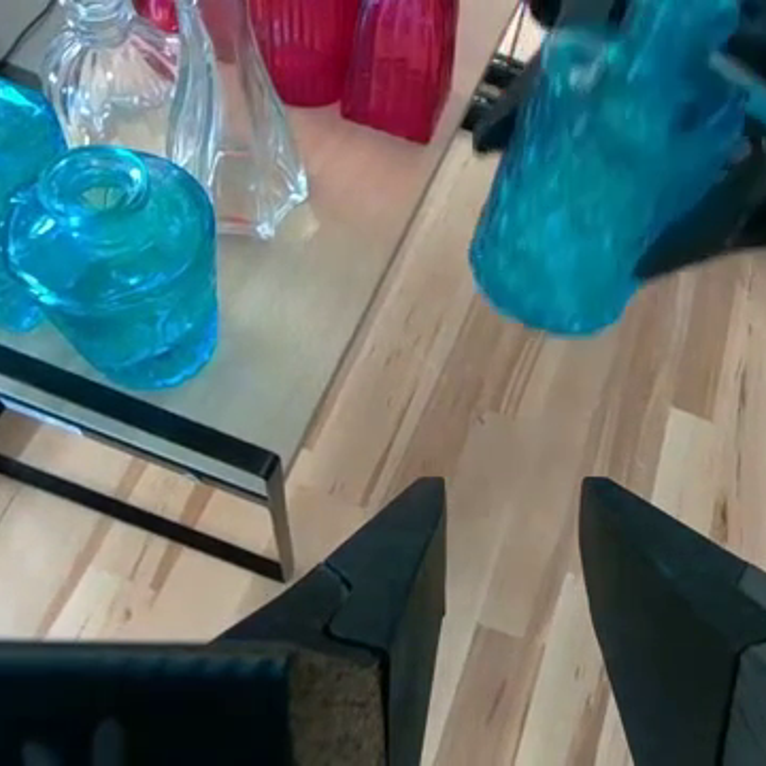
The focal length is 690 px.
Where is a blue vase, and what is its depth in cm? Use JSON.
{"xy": [111, 215], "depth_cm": 22.5}
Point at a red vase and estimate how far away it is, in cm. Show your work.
Position in the image: (396, 92)
Edges: (354, 53), (450, 74)
Size in the image = √((450 − 354)² + (74 − 53)²) = 98 px
True size ≈ 5.0 cm
Distance = focal length × true size ÷ size in the image = 690 × 5.0 ÷ 98 = 35.2 cm
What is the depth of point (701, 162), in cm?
18.8
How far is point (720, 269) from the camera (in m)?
0.575
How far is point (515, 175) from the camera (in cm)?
20.9
